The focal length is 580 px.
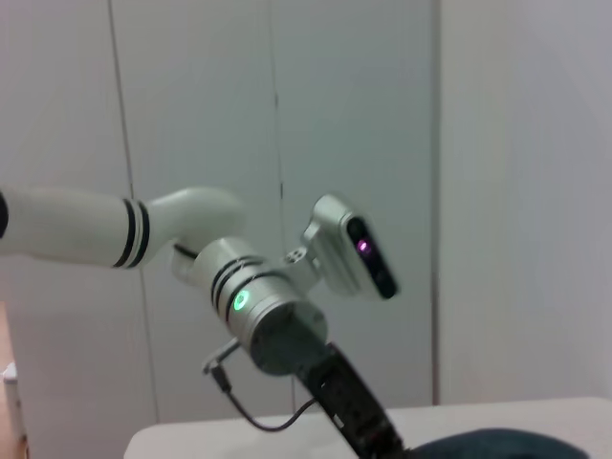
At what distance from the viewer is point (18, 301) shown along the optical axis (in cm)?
147.4

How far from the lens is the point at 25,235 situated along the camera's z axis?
1.306ft

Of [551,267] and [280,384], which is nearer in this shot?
[551,267]

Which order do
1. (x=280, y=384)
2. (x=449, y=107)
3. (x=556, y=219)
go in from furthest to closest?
(x=280, y=384) → (x=449, y=107) → (x=556, y=219)

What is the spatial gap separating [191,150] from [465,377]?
2.511ft

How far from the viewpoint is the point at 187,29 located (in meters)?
1.21

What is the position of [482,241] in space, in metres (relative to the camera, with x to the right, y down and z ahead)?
(0.303, 0.017, 1.035)

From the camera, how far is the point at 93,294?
4.772ft

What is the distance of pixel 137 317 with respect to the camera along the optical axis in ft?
4.81

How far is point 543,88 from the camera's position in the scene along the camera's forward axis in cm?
76.7

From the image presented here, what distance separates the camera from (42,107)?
127.3 centimetres

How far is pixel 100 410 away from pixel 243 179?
0.77 m

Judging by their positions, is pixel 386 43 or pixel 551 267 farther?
pixel 386 43

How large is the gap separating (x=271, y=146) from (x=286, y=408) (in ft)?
2.23

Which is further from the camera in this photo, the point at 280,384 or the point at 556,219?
the point at 280,384

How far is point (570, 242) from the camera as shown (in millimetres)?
730

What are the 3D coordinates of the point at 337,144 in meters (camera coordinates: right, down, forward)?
(0.055, -0.191, 1.271)

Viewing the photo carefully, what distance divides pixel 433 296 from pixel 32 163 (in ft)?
3.21

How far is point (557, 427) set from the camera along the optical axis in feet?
2.23

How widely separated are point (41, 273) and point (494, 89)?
113.9 centimetres

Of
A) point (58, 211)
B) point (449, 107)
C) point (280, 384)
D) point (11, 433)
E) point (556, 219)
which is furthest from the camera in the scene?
point (11, 433)

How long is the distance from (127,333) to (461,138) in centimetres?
95.2

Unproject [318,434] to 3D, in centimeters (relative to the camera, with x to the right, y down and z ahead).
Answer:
(0.8, 23.4, 67.1)
